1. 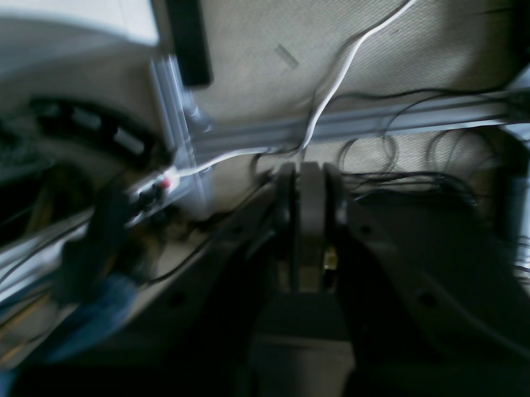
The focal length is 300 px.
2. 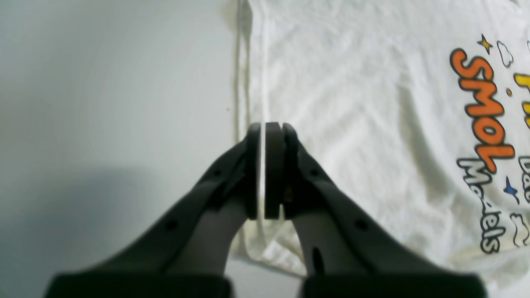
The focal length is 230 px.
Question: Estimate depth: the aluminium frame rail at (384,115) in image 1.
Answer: Close to 604 mm.

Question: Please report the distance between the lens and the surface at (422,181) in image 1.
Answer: Roughly 649 mm from the viewpoint.

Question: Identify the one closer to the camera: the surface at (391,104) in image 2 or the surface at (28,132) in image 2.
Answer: Looks like the surface at (28,132) in image 2.

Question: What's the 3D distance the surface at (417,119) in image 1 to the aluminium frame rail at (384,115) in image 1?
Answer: Best guess: 68 mm.

